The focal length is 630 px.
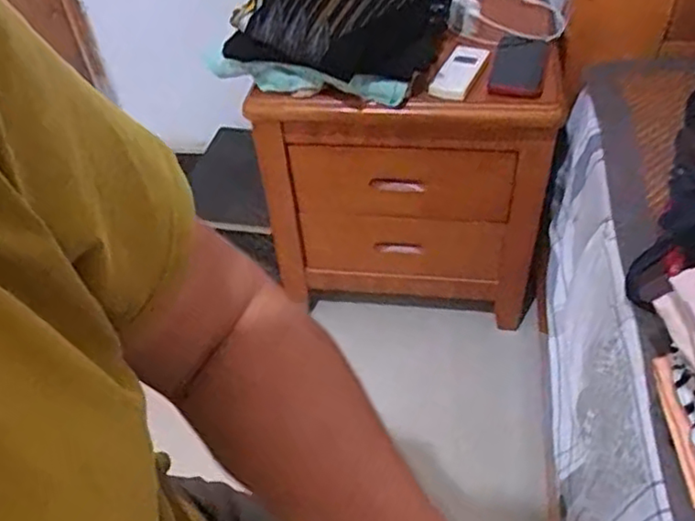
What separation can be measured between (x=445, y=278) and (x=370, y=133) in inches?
13.36

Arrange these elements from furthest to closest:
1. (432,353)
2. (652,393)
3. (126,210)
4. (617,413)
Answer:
(432,353), (617,413), (652,393), (126,210)

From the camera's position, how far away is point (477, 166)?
1.03 metres

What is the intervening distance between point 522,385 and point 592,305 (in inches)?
16.04

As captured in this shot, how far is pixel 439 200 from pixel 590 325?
0.41 metres

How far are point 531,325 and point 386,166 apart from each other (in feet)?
1.42

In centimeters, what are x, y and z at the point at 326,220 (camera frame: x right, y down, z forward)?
(-3.7, -7.1, 117.3)

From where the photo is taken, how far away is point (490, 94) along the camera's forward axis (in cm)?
95.4

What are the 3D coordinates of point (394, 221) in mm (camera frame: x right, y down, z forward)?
(86, -68, 1156)

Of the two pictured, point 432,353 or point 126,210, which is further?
point 432,353

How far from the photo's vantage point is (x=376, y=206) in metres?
1.14

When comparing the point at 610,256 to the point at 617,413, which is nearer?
the point at 617,413

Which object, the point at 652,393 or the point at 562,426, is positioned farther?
the point at 562,426

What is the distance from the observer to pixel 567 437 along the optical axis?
0.77 m

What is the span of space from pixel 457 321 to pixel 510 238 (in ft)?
0.80

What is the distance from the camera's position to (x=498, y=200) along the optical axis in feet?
3.54

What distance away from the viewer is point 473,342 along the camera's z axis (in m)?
1.25

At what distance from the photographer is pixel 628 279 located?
667 mm

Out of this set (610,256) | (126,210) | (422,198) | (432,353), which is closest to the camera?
(126,210)

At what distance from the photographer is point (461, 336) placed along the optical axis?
4.164 ft

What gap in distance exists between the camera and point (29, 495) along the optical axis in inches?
6.91

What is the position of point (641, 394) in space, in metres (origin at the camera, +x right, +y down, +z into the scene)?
(0.287, 0.132, 0.609)

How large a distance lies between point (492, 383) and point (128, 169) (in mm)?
1023
